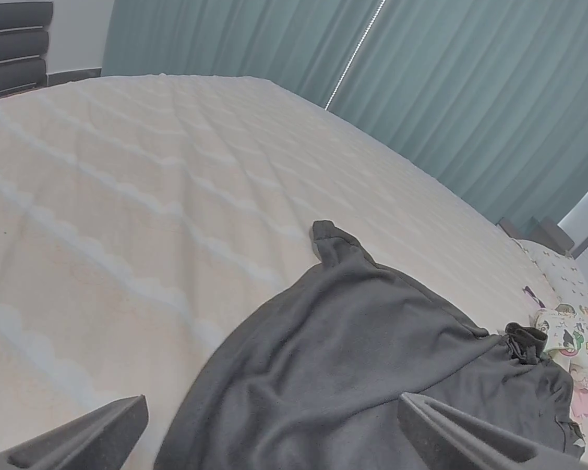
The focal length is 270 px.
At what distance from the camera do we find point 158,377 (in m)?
0.124

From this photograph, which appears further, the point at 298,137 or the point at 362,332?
the point at 298,137

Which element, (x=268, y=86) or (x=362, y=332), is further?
(x=268, y=86)

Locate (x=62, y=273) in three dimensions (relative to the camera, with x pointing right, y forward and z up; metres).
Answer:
(-0.150, 0.138, -0.021)

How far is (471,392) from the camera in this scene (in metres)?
0.223

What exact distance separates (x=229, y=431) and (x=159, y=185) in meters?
0.226

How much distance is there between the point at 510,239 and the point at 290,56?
4.975ft

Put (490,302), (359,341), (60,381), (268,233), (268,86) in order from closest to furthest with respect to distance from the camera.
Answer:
1. (60,381)
2. (359,341)
3. (268,233)
4. (490,302)
5. (268,86)

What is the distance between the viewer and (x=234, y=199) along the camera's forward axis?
11.31 inches

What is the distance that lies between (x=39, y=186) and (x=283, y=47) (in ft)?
5.188

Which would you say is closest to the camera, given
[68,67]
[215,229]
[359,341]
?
[359,341]

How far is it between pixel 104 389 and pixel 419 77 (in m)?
1.712

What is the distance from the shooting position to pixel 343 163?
1.962 ft

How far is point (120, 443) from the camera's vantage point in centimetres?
6.2

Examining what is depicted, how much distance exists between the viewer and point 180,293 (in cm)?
17.2

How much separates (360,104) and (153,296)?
1.586m

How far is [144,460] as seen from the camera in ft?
0.293

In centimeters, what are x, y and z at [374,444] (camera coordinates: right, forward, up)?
(5.6, 14.4, -13.6)

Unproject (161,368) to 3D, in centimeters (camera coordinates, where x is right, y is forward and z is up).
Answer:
(-7.4, 12.9, -7.4)

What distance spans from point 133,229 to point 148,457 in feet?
0.537

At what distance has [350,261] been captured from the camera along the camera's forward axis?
10.50 inches

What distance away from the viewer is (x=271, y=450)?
0.387 feet

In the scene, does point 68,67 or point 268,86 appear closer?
point 268,86
